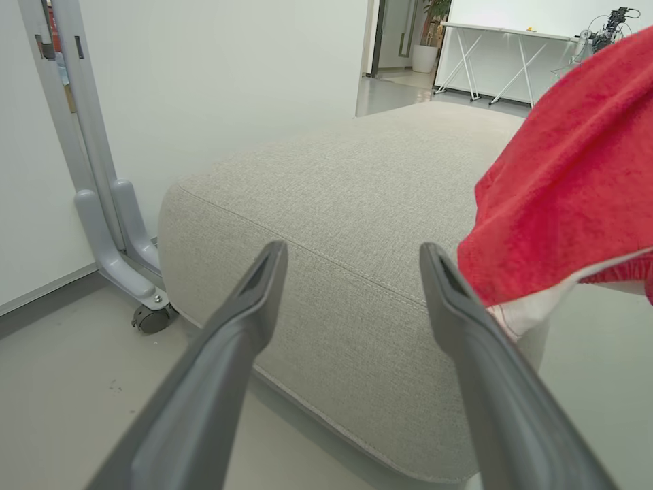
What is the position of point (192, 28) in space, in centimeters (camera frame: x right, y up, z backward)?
(-27.9, 44.9, -68.0)

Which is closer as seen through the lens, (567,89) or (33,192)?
(567,89)

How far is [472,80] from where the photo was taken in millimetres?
3494

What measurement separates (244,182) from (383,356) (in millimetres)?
290

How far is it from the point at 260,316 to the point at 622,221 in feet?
0.585

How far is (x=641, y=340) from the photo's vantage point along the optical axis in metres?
0.719

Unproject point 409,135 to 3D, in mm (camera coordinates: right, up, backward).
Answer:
(166, 218, -651)

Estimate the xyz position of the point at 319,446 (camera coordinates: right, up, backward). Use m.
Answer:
(-0.010, -0.304, -0.509)

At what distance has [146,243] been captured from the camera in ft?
2.485

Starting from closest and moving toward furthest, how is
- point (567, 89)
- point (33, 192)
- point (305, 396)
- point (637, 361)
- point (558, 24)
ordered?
1. point (567, 89)
2. point (305, 396)
3. point (33, 192)
4. point (637, 361)
5. point (558, 24)

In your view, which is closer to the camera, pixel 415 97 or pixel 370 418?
pixel 370 418

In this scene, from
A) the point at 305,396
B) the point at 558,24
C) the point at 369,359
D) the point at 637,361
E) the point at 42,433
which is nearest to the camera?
the point at 369,359

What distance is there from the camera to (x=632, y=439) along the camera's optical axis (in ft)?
1.724

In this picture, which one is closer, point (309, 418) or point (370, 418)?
point (370, 418)

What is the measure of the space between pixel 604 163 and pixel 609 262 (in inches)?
2.07

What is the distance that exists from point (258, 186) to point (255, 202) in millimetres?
32

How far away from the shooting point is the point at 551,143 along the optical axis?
18.3 centimetres

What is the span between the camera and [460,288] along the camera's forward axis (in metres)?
0.083

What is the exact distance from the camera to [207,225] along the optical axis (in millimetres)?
440

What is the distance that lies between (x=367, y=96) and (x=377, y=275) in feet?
10.676

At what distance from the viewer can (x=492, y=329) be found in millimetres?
71

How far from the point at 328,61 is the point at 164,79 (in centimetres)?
59.0

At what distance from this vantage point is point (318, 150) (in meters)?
0.541
